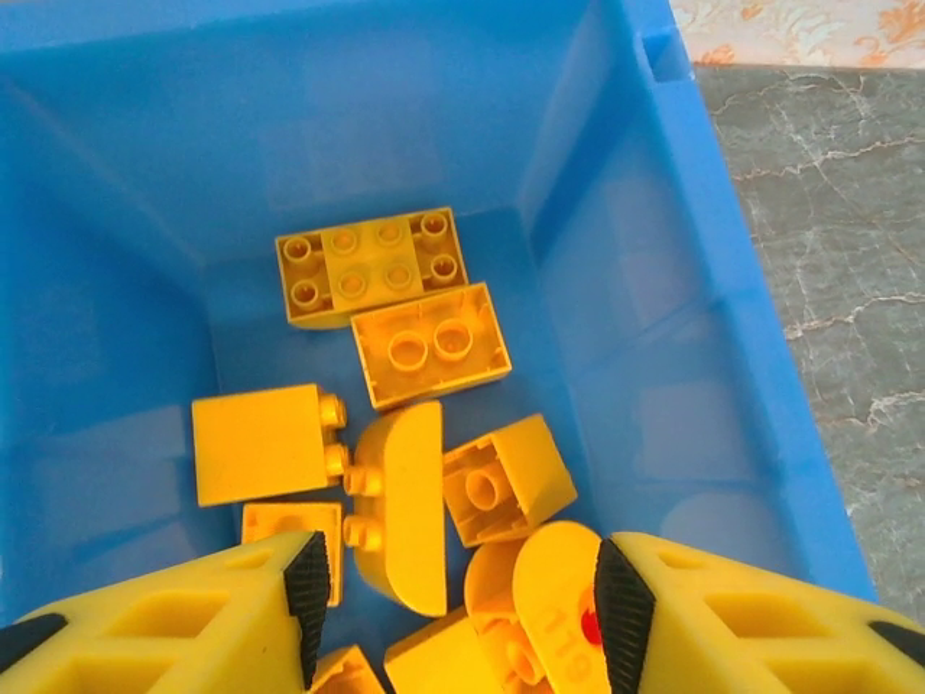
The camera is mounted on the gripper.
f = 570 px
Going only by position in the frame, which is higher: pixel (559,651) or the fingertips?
In the frame, the fingertips appear higher than pixel (559,651).
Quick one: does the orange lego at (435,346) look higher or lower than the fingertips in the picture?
The orange lego at (435,346) is higher in the picture.
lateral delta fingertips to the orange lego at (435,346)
0.9 cm left, approximately.
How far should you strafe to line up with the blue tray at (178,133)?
Probably 7.2 cm left.
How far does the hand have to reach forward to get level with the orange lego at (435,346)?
Around 10.0 cm forward.
